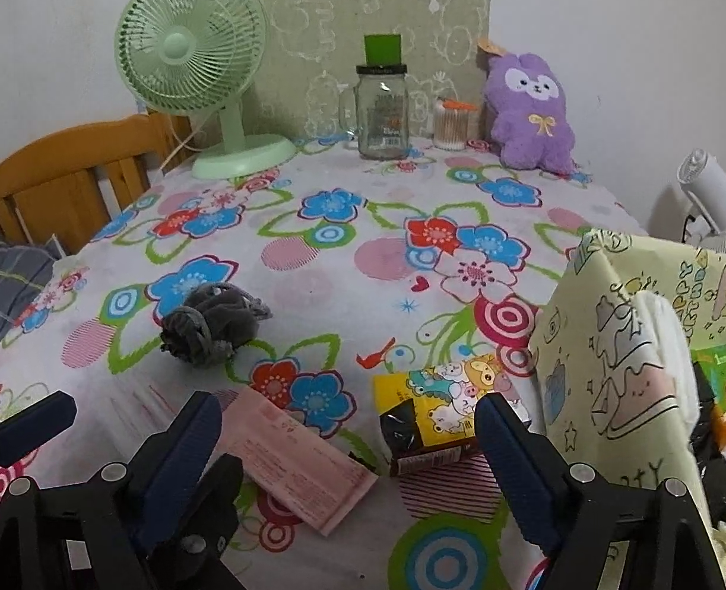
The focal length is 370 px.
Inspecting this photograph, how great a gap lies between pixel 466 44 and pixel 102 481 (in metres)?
0.68

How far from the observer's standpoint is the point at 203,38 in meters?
0.33

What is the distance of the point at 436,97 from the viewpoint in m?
0.56

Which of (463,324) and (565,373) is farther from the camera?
(463,324)

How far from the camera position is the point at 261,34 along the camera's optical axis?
35.2 centimetres

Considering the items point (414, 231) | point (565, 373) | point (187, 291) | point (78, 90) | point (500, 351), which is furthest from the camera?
point (78, 90)

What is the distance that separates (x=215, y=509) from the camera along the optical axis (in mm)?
91

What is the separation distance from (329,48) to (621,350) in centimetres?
61.9

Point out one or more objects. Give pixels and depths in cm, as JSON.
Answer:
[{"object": "cartoon pack", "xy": [446, 415], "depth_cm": 16.7}, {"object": "pink packet", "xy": [297, 462], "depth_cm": 16.2}, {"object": "desk", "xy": [351, 272], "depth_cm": 29.5}, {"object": "cloth bin", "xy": [618, 367], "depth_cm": 10.5}]

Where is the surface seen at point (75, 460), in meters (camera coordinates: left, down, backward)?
(0.179, 0.104, -0.159)

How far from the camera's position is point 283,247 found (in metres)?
0.33

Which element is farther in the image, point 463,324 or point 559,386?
point 463,324

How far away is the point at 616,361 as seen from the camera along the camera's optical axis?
0.351ft

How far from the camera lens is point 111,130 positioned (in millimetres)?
572

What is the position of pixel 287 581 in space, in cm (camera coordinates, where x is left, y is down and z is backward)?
(3.2, 12.7, -12.2)

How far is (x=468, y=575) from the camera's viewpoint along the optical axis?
0.401ft

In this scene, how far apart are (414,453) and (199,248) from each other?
0.29 meters

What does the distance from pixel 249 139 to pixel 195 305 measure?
0.45 m
